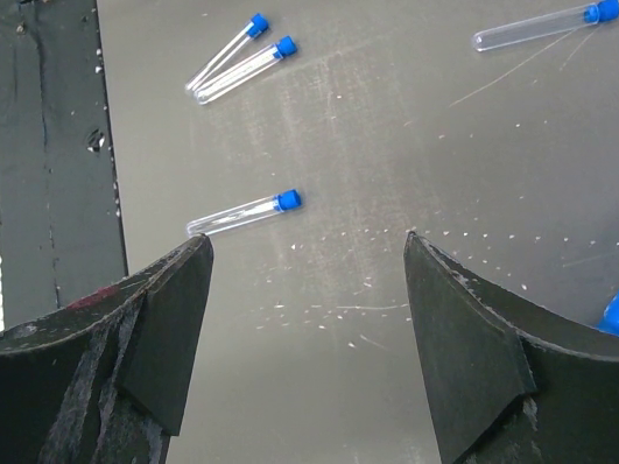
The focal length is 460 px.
If the blue-capped test tube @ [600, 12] is the target, is a leftward correction in the camera view the wrong move?
(A) no
(B) yes
B
Relative to the blue-capped test tube, is a rightward gripper move in the camera view a move toward or away from it?
(A) away from
(B) toward
B
